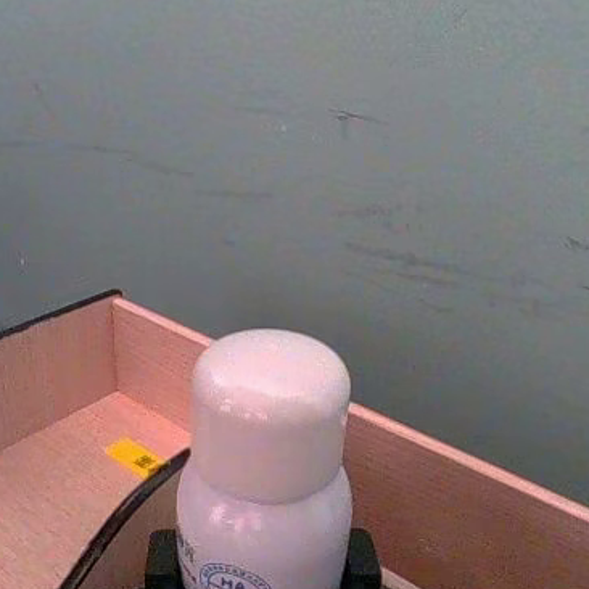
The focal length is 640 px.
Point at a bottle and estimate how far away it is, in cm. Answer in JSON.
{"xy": [264, 504], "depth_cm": 12.7}
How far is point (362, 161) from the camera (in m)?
0.291
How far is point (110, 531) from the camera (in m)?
0.197
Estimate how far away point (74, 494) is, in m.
0.267
